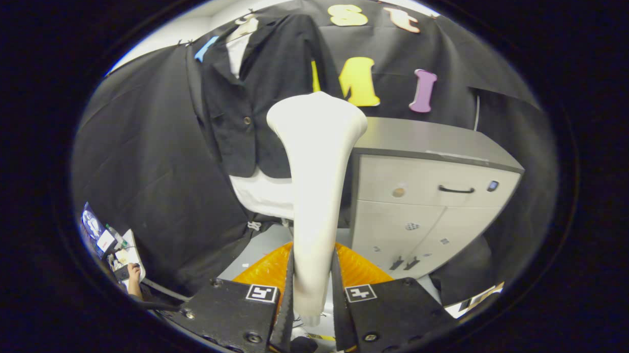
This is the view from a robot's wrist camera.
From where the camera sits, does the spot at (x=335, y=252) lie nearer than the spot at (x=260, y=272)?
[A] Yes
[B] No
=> [B] No
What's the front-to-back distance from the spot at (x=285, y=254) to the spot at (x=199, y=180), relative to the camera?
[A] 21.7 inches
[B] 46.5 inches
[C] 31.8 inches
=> [A] 21.7 inches
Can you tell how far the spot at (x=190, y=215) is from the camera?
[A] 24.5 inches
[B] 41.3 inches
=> [A] 24.5 inches
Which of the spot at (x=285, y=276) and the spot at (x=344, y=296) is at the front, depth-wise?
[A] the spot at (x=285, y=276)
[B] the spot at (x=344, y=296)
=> [B] the spot at (x=344, y=296)
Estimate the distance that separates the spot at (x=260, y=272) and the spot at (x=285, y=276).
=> 0.7 inches
